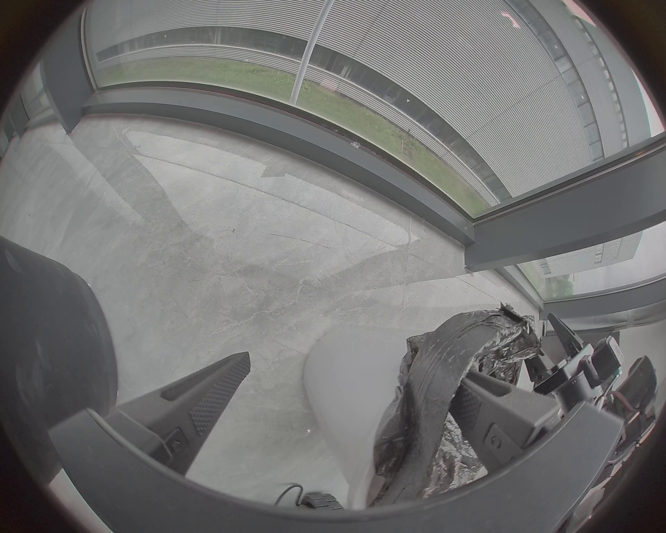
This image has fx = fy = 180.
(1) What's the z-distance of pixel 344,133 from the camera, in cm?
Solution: Approximately 34.6 cm.
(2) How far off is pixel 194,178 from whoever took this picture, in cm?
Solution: Approximately 26.2 cm.
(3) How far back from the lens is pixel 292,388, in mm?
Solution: Approximately 273 mm.
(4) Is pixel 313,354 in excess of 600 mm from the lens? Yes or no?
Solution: No.
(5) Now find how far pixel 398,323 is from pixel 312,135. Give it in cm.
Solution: Approximately 43.9 cm.
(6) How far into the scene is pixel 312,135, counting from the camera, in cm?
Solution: Approximately 31.9 cm.
